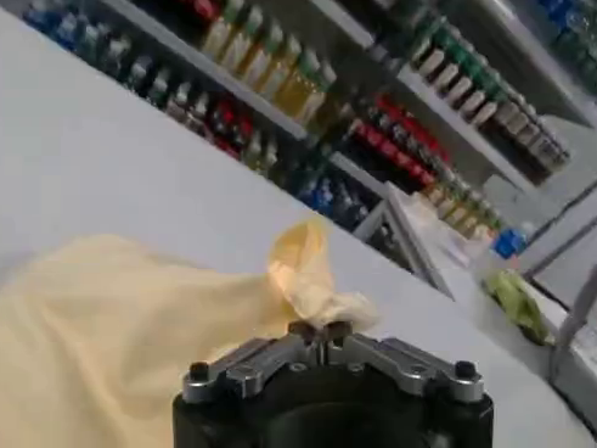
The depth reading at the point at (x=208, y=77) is one hundred forty-three centimetres.
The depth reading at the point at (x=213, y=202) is forty-eight centimetres.
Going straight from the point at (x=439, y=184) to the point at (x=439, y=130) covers thirty-one centimetres.
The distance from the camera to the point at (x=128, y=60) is one hundred twenty-four centimetres.
